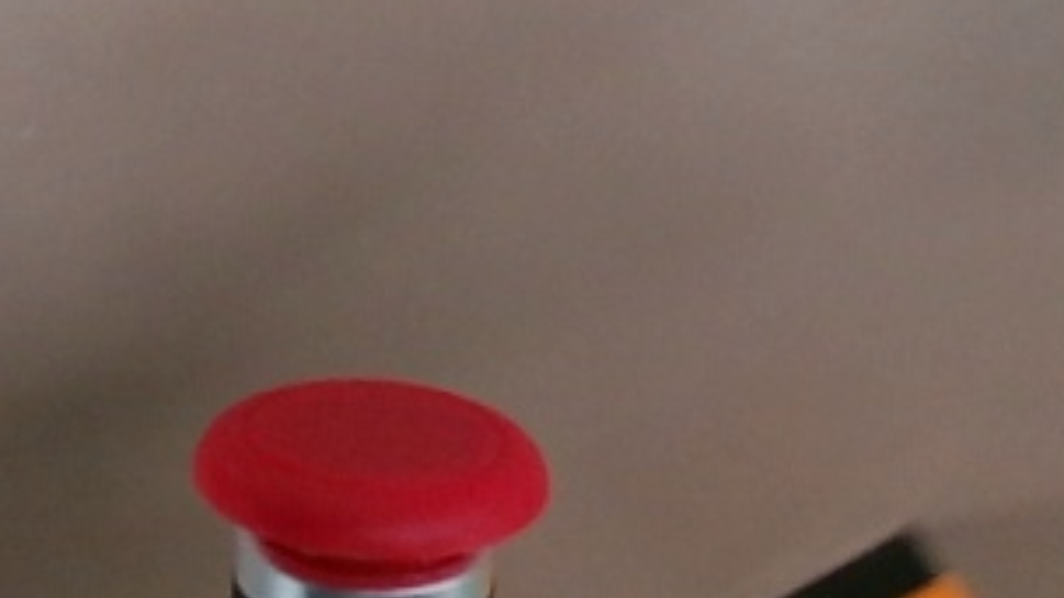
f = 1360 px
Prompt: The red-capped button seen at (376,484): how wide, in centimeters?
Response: 3.4 centimeters

